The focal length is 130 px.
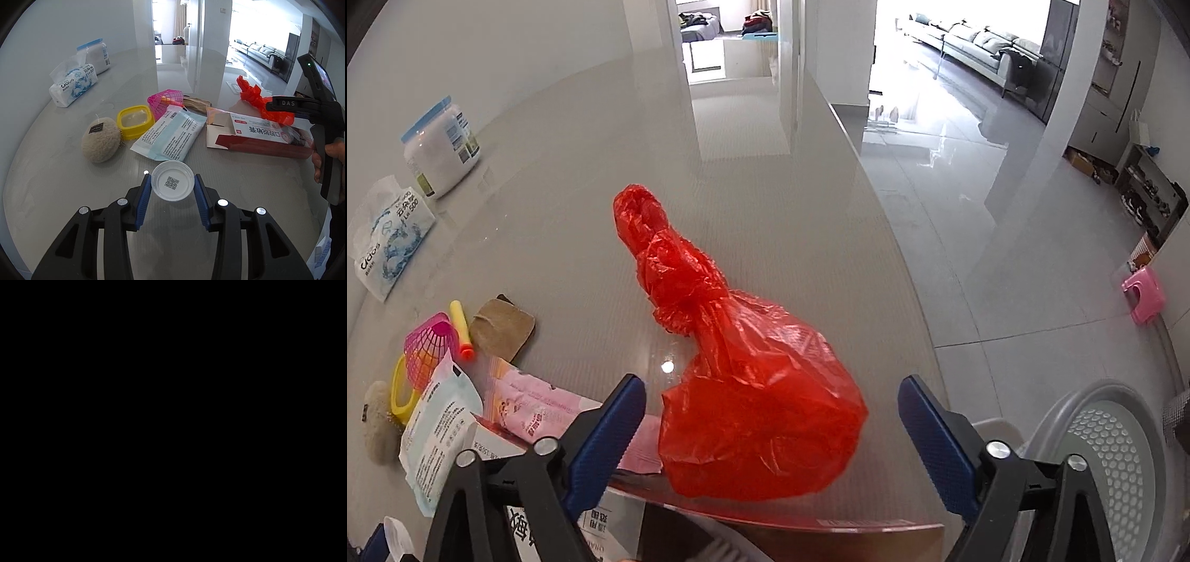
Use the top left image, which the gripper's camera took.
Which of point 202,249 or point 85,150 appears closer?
point 202,249

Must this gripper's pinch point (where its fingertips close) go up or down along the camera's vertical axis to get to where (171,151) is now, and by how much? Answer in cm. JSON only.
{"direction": "up", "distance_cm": 2.5}

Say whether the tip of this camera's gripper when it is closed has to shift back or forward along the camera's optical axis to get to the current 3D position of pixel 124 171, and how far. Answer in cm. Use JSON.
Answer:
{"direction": "forward", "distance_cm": 4.4}

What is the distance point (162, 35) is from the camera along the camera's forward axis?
406.5cm

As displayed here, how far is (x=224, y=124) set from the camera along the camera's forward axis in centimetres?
21.9

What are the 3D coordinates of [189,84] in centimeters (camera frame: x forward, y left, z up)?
(33.6, -4.7, 16.7)

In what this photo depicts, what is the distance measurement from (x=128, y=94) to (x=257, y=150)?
0.313 metres

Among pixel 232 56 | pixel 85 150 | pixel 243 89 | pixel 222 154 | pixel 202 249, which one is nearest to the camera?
pixel 202 249

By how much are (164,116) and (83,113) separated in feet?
0.718

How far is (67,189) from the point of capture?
0.149 meters

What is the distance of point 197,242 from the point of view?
0.381 ft

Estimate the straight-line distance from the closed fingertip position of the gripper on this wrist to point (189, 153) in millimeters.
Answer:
71

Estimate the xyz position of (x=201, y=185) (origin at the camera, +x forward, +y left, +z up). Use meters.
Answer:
(0.097, -0.022, -0.032)

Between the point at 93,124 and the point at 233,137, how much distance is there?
0.210m

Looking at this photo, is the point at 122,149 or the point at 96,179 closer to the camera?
the point at 96,179

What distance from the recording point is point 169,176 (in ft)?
0.411

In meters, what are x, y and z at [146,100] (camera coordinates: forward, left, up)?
(0.284, 0.061, 0.100)

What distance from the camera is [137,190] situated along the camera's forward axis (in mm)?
90

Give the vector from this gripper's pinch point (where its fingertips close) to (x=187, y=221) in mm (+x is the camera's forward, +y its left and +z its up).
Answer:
(3, -17, -53)

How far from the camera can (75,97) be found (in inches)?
12.26

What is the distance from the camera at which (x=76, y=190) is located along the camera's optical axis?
15.1 centimetres

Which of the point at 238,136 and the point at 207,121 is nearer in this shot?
the point at 238,136

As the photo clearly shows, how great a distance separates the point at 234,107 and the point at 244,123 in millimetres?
106

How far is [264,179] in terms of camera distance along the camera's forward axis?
160 mm

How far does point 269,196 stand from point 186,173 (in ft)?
0.447

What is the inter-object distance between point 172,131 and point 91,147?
0.395 feet

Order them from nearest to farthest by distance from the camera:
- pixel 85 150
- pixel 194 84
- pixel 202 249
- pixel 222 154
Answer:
pixel 202 249
pixel 85 150
pixel 222 154
pixel 194 84
